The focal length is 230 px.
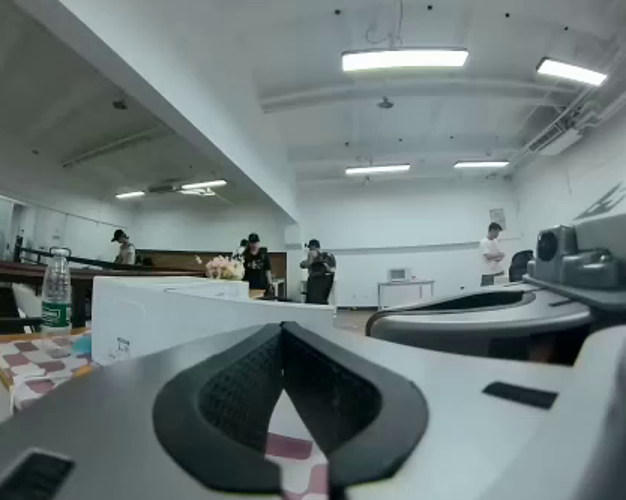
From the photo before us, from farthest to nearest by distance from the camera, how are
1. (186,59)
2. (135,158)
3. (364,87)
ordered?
1. (135,158)
2. (364,87)
3. (186,59)

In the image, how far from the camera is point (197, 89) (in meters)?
1.42

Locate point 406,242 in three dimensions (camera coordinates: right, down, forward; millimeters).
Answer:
(2179, -136, 5289)

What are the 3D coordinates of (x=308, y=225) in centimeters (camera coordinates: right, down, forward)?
(-10.1, -57.3, 548.3)

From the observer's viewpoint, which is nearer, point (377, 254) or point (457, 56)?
point (457, 56)

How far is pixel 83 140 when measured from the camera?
253.4 cm

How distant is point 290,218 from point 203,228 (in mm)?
2211

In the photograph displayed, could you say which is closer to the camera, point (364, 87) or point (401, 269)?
point (364, 87)

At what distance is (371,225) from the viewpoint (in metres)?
5.38

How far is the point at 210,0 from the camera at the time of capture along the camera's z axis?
1.22 meters

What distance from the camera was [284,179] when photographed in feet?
13.91

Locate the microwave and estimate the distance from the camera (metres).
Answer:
(167, 314), 0.413 metres

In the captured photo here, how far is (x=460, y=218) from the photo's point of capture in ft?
17.15

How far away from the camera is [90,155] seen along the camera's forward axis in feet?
9.83

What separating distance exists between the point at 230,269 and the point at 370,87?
10.233 feet

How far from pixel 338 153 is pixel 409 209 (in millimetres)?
2200

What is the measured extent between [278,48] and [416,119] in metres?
2.69

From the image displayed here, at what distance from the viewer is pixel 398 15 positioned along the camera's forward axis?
164.5 cm
